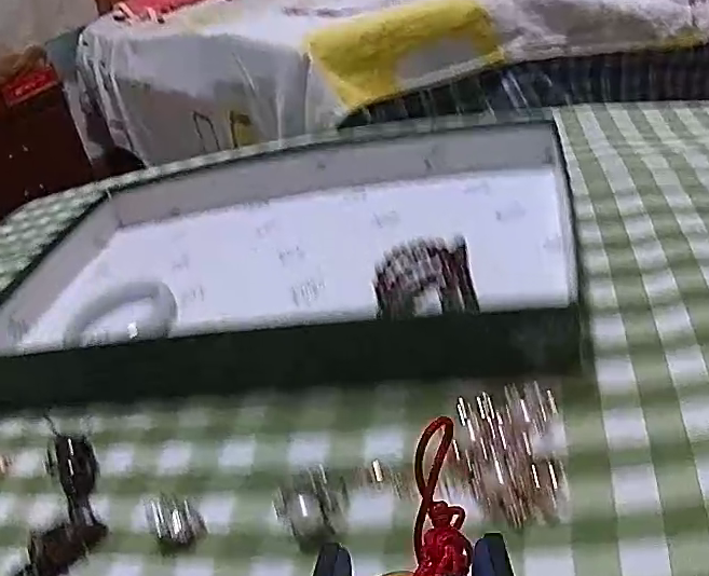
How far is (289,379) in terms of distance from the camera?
269 millimetres

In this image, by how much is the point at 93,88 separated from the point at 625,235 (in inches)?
86.98

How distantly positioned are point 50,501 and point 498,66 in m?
0.630

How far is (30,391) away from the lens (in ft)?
1.013

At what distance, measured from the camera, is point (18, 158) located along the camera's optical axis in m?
2.054

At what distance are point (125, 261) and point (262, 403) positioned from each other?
0.711ft

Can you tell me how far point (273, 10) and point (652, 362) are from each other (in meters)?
0.860

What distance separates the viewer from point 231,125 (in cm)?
88.4

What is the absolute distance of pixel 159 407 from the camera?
0.941 feet

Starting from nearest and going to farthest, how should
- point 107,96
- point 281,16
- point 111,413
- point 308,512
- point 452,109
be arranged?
point 308,512 < point 111,413 < point 452,109 < point 281,16 < point 107,96

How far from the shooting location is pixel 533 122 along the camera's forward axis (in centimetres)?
39.3

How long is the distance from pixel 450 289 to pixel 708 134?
29.6cm

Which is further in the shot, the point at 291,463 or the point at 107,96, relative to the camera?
the point at 107,96

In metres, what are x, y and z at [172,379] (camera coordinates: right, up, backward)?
(-0.080, -0.038, -0.281)

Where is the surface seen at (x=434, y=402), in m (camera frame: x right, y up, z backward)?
(0.030, -0.043, -0.246)

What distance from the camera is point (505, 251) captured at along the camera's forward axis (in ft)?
1.073

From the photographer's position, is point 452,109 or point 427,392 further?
point 452,109

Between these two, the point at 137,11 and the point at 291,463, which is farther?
the point at 137,11

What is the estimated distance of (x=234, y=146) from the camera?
2.969ft

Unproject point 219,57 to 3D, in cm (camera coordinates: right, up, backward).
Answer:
(-18.1, 31.0, -83.5)

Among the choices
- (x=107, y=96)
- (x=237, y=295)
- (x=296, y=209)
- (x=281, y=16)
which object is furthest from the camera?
(x=107, y=96)

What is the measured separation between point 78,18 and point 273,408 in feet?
8.002

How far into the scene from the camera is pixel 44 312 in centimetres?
40.4
